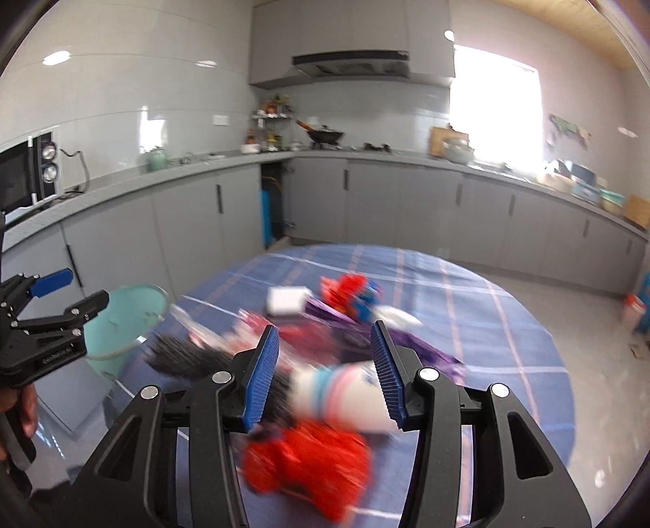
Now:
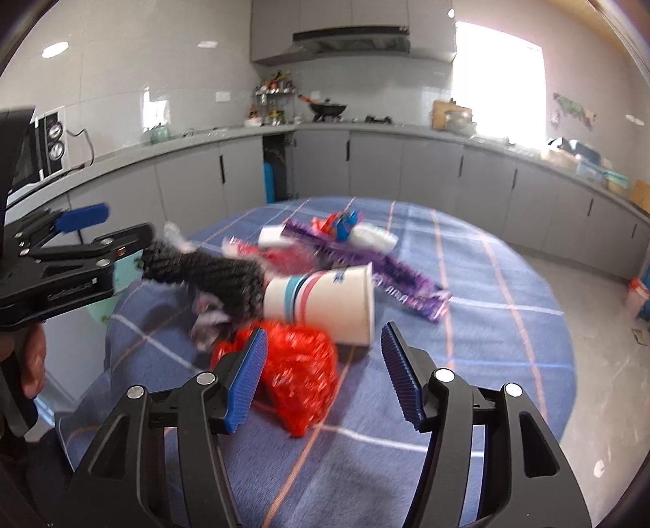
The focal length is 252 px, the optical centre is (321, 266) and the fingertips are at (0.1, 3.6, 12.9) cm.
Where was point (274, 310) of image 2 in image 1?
[302, 409]
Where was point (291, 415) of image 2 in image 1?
[325, 503]
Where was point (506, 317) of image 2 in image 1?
[516, 381]
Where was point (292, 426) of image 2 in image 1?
[327, 513]
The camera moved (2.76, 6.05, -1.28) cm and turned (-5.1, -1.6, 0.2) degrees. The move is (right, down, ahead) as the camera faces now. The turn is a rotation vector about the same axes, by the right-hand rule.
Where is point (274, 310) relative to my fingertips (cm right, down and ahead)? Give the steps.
Same point in image 1: (302, 409)
Lens distortion: too large to triangulate
Estimated depth ≈ 19.3 cm
Right of the camera ≈ -3.7 cm
Down from the camera ≈ 3.5 cm
Offset = (right, down, depth) - fingertips = (-3.7, 3.5, 19.3) - (0.1, 3.6, 12.9) = (-3.8, -0.1, 6.4) cm
Between the fingers? no
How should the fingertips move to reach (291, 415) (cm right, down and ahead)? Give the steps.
Same point in image 1: (325, 503)
Lens distortion: too large to triangulate
Estimated depth ≈ 13.3 cm
Right of the camera ≈ -1.8 cm
Down from the camera ≈ 9.1 cm
Offset = (right, down, depth) - fingertips = (-1.8, 9.1, 13.3) - (0.1, 3.6, 12.9) = (-1.9, 5.5, 0.4) cm
Between the fingers? no
